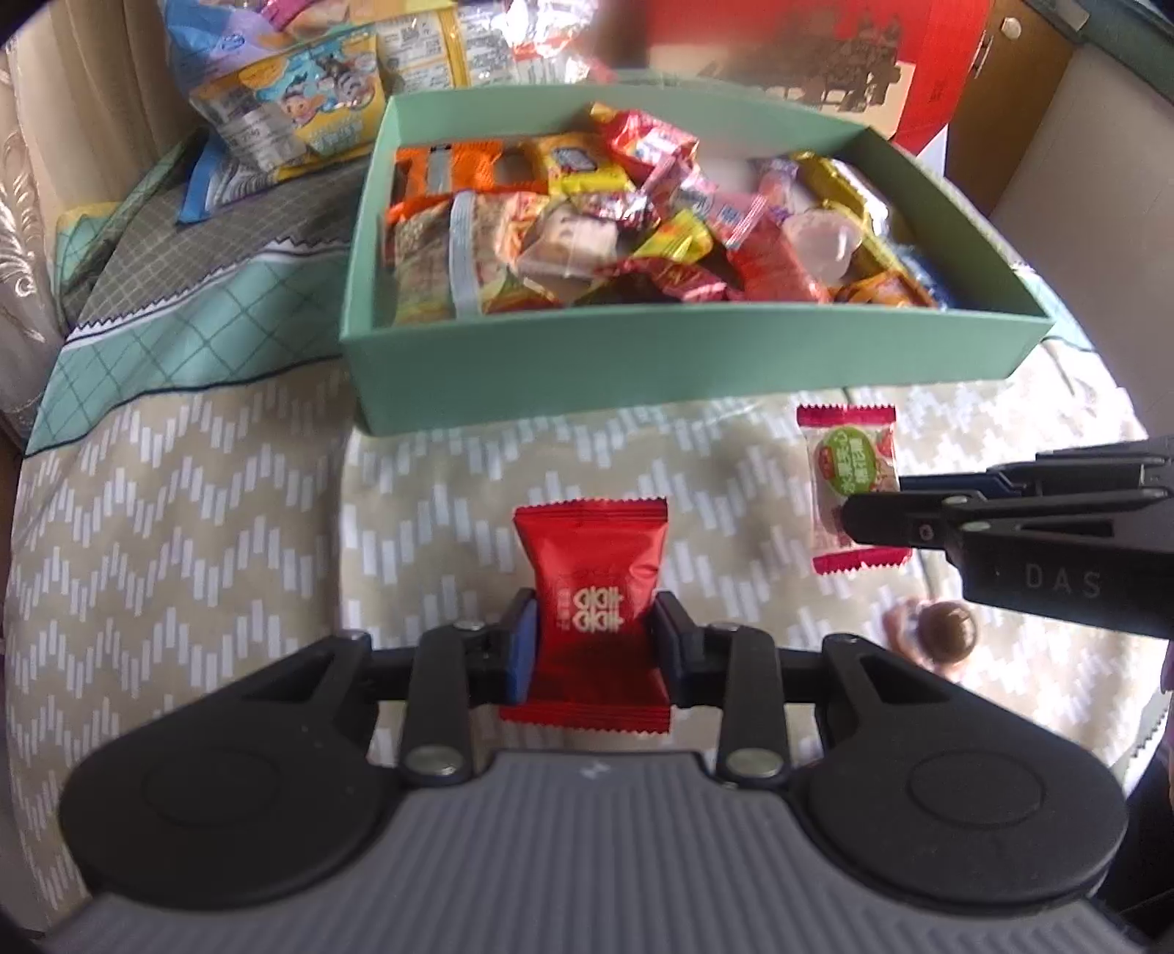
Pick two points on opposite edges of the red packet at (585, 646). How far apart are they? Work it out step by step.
Real size ~ 6.6 cm
Endpoints: (585, 500), (585, 729)
Size in pixels = 729 - 500 = 229 px
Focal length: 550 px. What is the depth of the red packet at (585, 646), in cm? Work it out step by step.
Distance = focal length * real size / size in pixels = 550 * 6.6 / 229 = 15.9 cm
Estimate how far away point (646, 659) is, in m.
0.141
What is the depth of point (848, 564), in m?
0.183
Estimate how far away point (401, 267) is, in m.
0.212
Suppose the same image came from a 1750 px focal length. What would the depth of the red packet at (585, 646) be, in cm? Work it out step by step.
Distance = focal length * real size / size in pixels = 1750 * 6.6 / 229 = 50.4 cm
